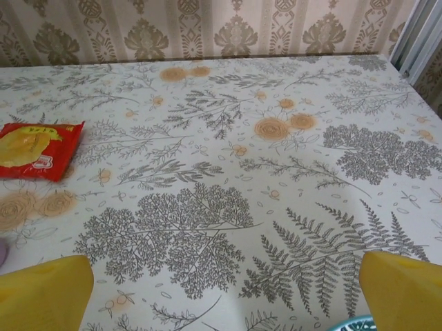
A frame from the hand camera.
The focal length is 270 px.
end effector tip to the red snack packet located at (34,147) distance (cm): 28.3
